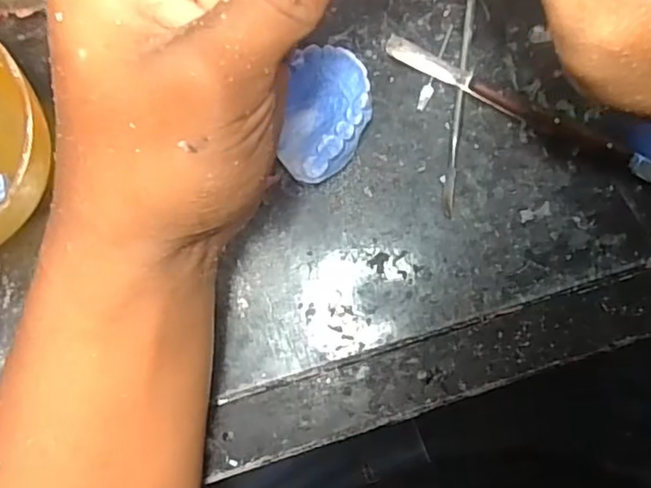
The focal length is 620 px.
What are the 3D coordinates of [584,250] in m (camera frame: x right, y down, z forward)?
(0.132, 0.003, 0.299)

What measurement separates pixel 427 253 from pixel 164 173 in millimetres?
168

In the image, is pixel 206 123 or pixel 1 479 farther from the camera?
pixel 1 479

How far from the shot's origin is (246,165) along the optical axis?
0.172 m

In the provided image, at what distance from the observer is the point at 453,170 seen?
1.006 feet

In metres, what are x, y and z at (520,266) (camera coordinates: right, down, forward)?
(0.099, 0.011, 0.301)

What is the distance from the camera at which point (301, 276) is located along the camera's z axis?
30.9 cm

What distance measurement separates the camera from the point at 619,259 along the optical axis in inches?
11.72

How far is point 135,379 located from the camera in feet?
0.716

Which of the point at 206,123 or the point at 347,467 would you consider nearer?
the point at 206,123

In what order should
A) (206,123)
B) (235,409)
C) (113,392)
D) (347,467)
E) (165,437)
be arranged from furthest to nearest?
(347,467)
(235,409)
(165,437)
(113,392)
(206,123)

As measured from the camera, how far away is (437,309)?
0.995 ft

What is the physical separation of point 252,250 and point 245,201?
0.430 feet

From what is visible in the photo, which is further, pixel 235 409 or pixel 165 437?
pixel 235 409

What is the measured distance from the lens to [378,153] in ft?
1.018

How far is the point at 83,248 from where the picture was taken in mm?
189

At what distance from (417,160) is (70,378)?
18.3 centimetres

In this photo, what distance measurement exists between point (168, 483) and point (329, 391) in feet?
0.281

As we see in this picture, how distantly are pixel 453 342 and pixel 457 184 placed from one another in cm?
7.9

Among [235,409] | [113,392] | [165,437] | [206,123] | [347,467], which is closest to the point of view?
[206,123]

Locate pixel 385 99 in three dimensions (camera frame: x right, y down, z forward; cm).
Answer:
(3.2, -7.4, 31.5)

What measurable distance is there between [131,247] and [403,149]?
0.536ft

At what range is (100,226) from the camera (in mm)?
183
